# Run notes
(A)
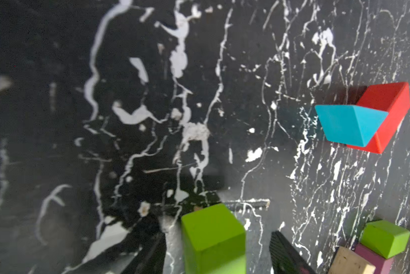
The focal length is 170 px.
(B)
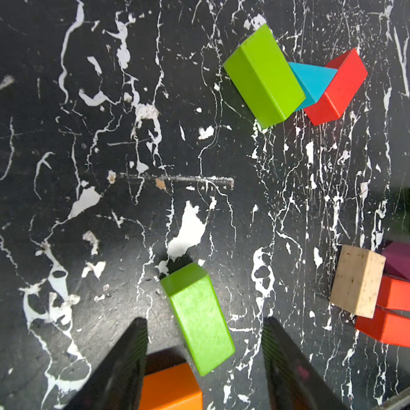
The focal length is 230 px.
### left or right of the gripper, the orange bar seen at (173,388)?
left

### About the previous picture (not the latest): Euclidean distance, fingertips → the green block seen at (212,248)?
about 1.6cm

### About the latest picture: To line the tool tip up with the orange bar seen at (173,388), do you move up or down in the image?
down

